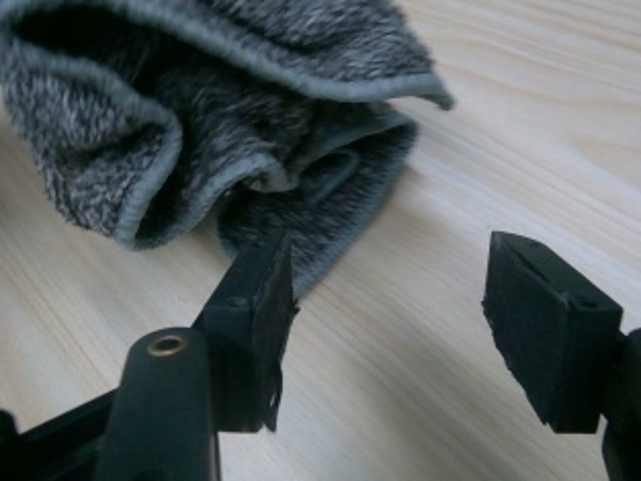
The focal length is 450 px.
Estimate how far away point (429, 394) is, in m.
0.126
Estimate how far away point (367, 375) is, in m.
0.132
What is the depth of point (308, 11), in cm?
11.9
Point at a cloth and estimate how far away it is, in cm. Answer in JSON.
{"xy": [226, 103], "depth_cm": 12.4}
